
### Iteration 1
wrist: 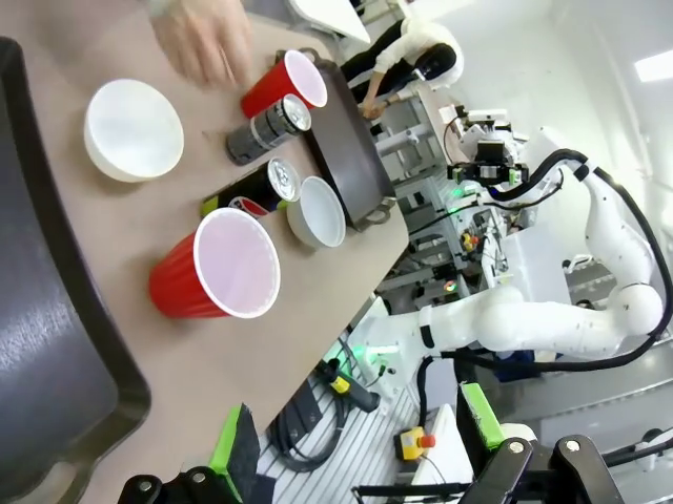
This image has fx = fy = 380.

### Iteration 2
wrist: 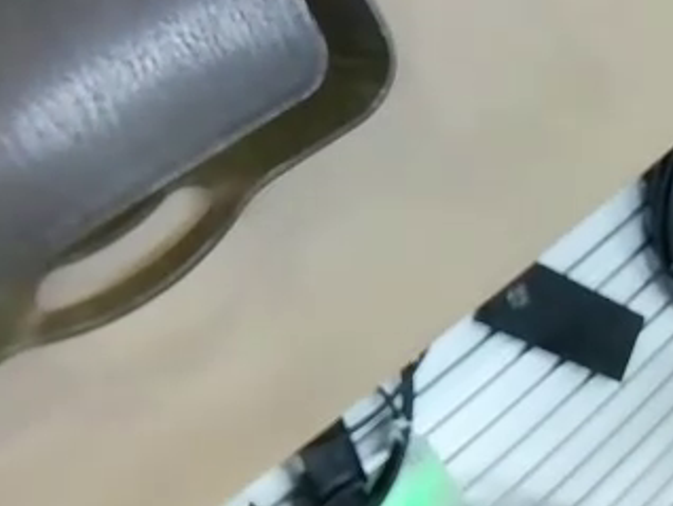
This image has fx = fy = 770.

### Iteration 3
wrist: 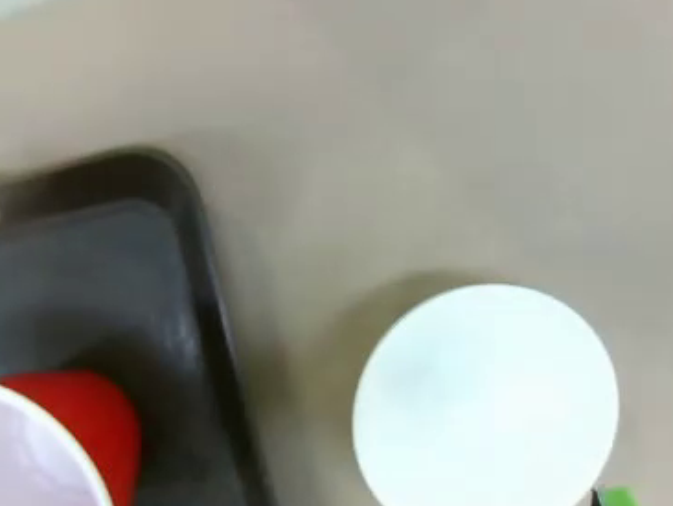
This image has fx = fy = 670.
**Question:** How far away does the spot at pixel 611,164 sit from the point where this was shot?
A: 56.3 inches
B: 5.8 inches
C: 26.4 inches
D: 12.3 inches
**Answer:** D

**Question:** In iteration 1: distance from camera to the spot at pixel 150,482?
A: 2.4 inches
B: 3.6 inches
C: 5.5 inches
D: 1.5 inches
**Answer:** B

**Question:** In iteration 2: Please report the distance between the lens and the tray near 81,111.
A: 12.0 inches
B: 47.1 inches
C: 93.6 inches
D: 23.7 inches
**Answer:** A

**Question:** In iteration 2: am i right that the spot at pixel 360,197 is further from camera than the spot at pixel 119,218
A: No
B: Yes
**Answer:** B

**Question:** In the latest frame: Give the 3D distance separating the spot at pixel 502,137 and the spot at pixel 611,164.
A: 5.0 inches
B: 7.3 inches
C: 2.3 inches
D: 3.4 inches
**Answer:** C

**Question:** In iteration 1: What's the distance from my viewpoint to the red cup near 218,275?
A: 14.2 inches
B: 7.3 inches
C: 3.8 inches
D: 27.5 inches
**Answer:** A

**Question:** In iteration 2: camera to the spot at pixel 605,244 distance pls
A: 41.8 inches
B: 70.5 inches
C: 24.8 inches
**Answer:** C

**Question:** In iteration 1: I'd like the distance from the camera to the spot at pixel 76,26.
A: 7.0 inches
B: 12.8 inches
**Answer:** B

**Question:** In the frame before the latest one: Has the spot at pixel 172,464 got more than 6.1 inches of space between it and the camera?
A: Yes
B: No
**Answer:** A

